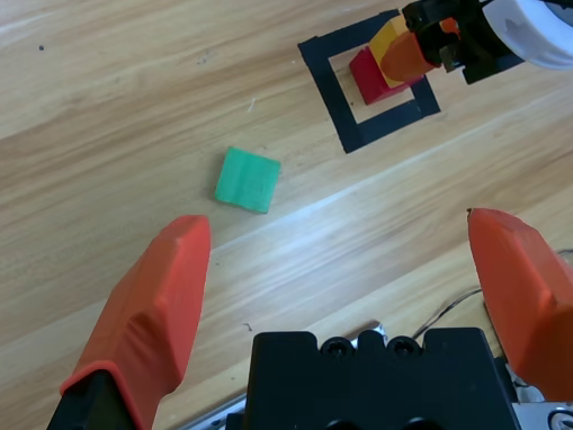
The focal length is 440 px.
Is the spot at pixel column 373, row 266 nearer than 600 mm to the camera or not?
yep
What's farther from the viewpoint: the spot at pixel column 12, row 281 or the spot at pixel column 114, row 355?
the spot at pixel column 12, row 281
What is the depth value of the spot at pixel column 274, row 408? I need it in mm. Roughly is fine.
69 mm
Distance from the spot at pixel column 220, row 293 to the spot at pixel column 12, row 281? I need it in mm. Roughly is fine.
150 mm
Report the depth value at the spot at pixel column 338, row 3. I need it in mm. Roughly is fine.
383 mm
